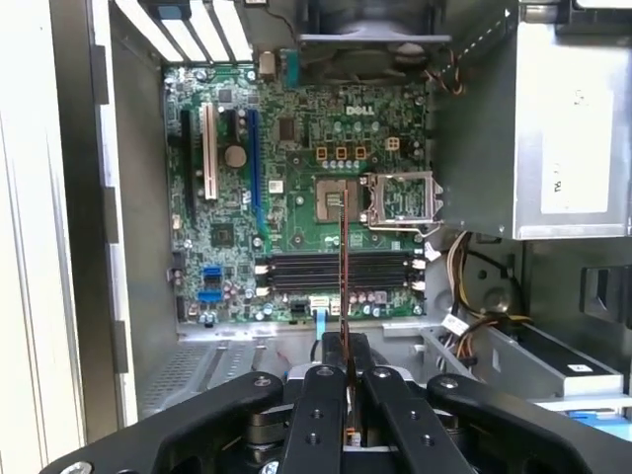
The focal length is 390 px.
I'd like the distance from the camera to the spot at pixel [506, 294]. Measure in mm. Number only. 406
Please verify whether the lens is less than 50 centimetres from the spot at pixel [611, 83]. yep
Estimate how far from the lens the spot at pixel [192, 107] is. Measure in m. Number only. 0.36
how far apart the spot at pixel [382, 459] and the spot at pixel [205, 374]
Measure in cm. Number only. 26
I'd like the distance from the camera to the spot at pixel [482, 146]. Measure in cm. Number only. 28
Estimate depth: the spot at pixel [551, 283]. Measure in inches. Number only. 14
